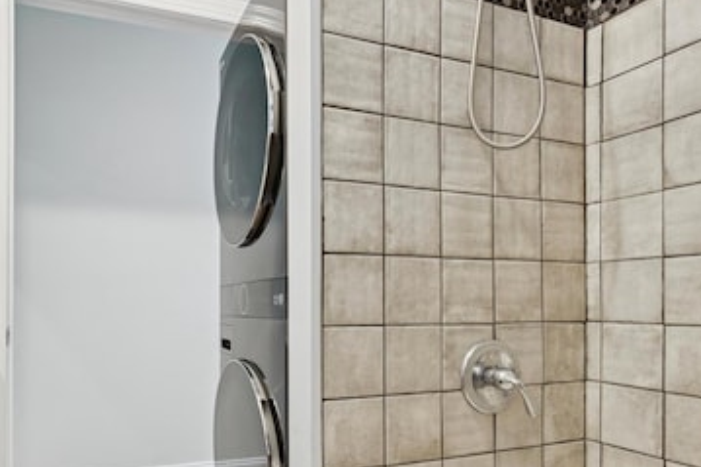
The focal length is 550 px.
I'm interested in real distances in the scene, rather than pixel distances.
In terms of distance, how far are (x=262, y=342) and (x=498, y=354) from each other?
1.83ft

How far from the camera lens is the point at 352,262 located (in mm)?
1137

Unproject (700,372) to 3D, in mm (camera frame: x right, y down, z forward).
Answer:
(706, 293, 1225)

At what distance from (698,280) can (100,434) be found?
255cm

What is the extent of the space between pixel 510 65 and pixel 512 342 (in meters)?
0.64

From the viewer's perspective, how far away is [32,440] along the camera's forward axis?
2.41m

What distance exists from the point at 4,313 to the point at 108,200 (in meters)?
1.21

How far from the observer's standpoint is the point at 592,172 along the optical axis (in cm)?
149

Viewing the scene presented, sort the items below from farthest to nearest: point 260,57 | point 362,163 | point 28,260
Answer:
point 28,260, point 260,57, point 362,163

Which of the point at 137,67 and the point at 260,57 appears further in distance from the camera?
the point at 137,67

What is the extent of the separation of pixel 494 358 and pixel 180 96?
7.76 feet

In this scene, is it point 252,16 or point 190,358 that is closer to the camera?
point 252,16

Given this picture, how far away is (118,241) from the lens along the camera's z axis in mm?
2750

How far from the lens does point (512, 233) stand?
1.35 m

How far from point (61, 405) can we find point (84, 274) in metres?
0.67

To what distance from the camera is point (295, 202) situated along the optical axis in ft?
3.80

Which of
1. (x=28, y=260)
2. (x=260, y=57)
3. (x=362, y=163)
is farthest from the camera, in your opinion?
(x=28, y=260)

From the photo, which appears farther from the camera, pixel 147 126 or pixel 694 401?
pixel 147 126

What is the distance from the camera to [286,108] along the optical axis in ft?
4.17

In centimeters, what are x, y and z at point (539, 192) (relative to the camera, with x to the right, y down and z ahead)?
(44, -9, 141)

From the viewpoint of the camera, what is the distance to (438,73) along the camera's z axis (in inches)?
50.7

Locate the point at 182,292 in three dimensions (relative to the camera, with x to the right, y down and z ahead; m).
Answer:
(-0.92, 0.32, 2.89)

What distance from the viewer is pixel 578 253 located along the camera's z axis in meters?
1.47
